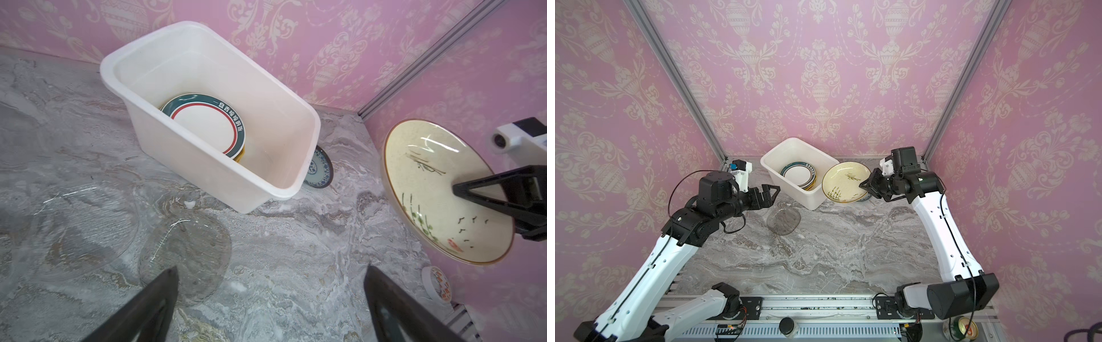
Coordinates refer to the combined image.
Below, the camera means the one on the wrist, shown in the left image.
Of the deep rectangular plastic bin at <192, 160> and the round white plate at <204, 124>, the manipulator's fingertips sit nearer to the deep rectangular plastic bin.
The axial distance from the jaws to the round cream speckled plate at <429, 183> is 16 cm.
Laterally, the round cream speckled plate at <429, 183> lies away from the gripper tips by 22 cm right.
